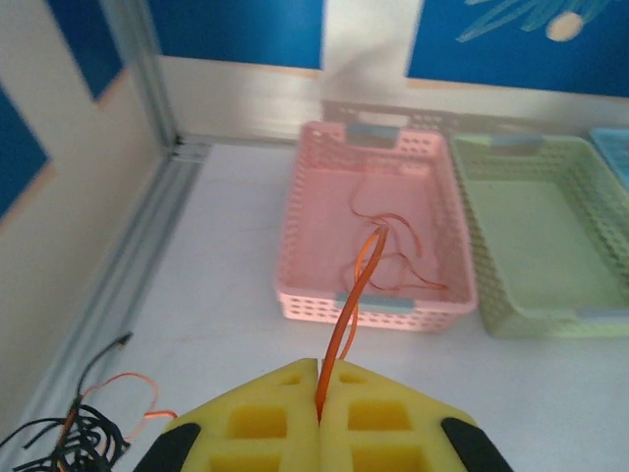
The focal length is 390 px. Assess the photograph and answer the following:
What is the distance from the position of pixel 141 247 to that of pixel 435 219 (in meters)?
0.409

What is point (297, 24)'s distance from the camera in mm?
530

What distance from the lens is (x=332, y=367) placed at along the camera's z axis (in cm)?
8.2

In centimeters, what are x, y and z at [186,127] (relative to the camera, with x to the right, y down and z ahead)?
(-23.0, -19.3, 68.7)

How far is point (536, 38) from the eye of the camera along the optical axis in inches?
20.09

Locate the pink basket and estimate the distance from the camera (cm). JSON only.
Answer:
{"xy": [314, 300], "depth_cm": 39.2}

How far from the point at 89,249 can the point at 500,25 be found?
62.4cm

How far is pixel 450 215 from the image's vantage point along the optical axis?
0.487 m

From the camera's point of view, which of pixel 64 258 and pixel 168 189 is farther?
pixel 168 189

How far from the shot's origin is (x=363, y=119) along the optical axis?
2.092ft

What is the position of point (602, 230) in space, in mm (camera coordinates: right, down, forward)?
(394, -7, 523)

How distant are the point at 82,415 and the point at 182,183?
0.350m

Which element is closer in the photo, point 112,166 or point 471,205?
point 471,205

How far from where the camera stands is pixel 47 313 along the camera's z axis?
45.1cm

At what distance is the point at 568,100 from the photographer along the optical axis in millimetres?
573

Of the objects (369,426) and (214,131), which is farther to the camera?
(214,131)

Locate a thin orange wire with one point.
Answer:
[346,315]

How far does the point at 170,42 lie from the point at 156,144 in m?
0.174

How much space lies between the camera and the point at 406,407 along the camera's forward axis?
0.228ft
